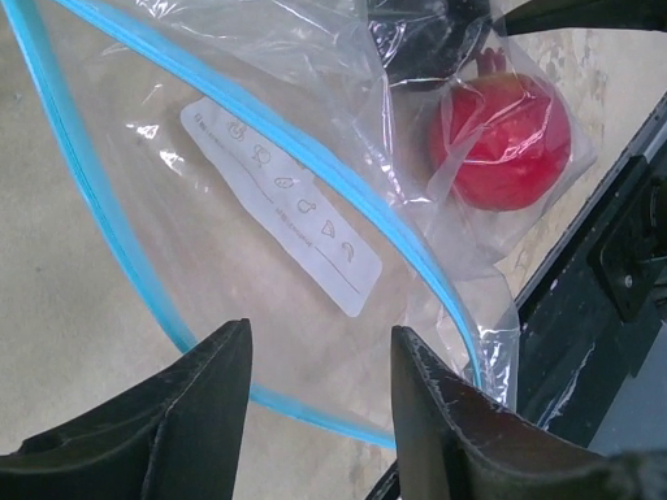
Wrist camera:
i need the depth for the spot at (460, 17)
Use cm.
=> Maybe 25.9 centimeters.
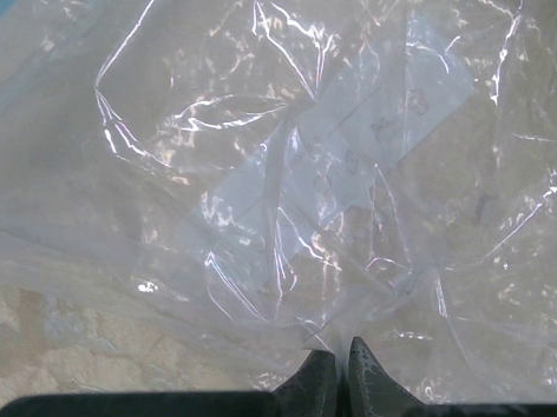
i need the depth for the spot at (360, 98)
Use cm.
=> Maybe 18.9 centimeters.
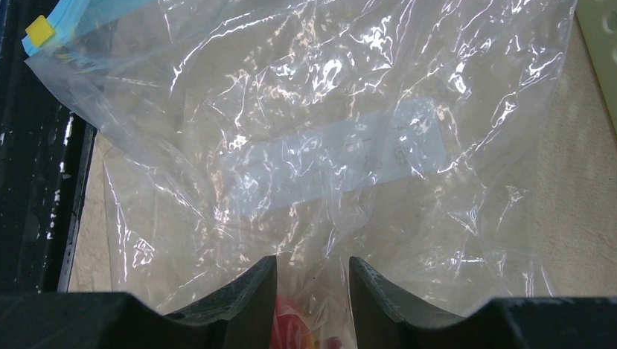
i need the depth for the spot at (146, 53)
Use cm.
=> Maybe 20.2 centimeters.
